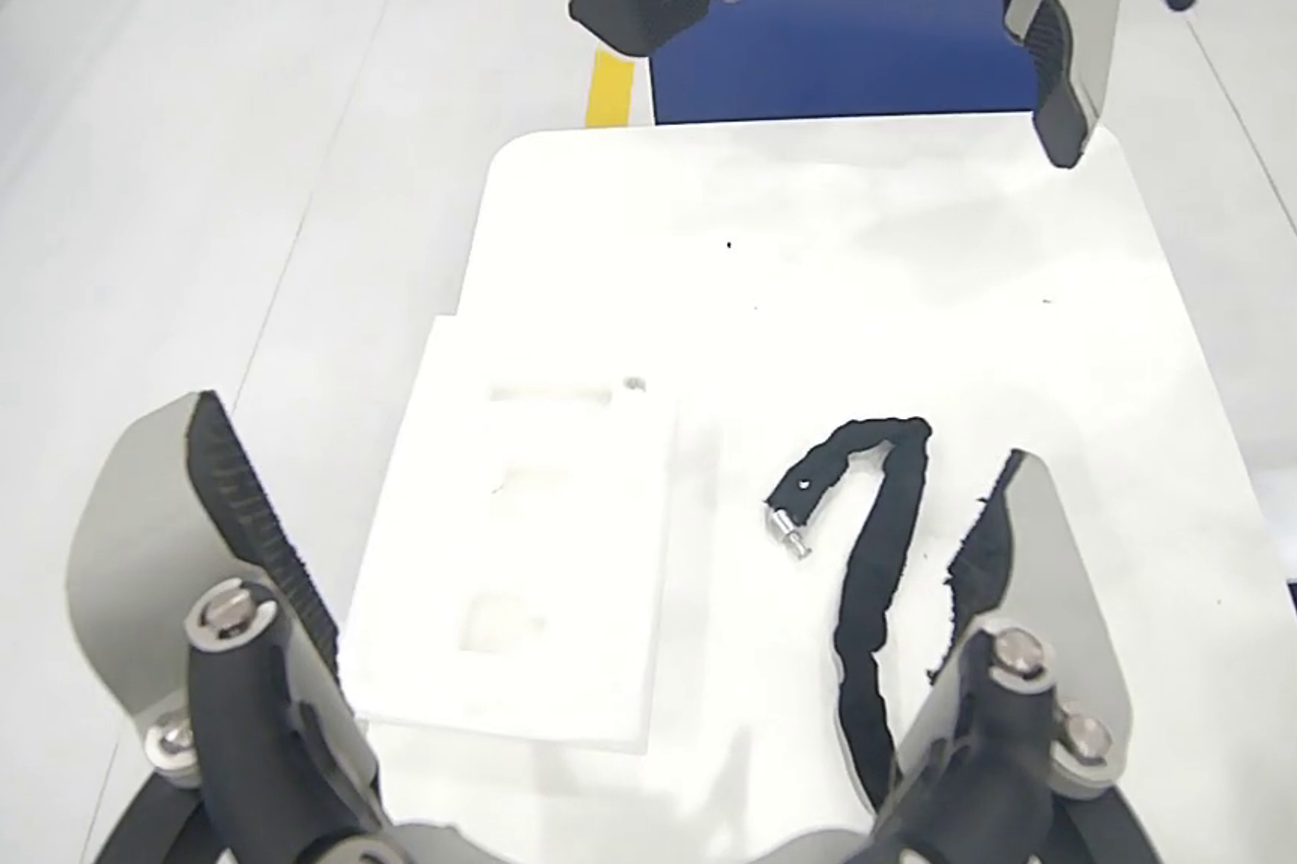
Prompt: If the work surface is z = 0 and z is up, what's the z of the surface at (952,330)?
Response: 0.0cm

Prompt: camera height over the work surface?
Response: 48.5cm

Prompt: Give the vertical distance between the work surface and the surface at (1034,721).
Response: 39.9cm

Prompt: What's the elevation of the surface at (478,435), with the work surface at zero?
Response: 3.0cm

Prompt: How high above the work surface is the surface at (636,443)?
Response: 3.1cm

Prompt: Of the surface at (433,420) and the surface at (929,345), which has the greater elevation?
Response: the surface at (433,420)

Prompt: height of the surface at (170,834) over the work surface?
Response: 40.7cm

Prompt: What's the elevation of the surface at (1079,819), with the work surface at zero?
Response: 39.4cm

